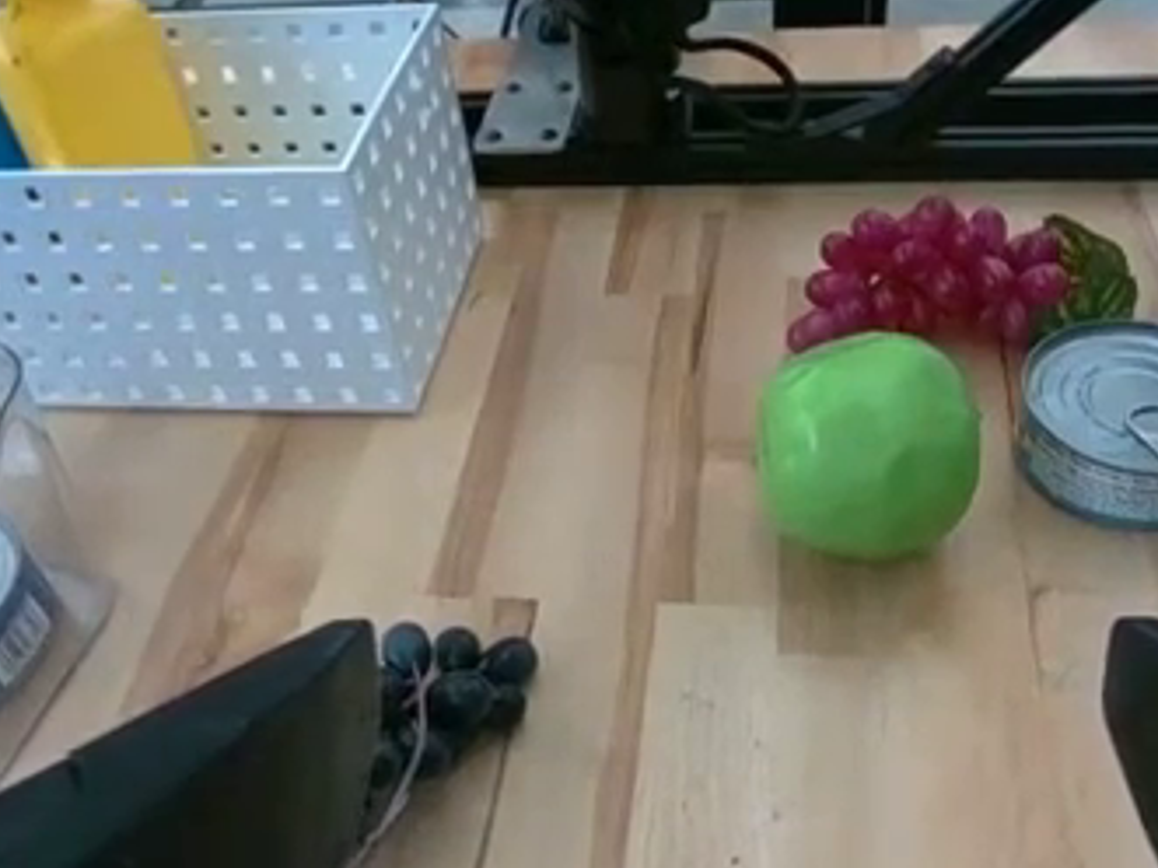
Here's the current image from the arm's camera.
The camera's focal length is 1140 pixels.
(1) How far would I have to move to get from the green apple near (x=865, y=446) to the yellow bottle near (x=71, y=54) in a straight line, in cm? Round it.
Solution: 37 cm
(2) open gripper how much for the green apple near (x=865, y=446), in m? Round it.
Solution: 0.07 m
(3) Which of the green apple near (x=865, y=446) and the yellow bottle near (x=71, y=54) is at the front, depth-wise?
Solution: the green apple
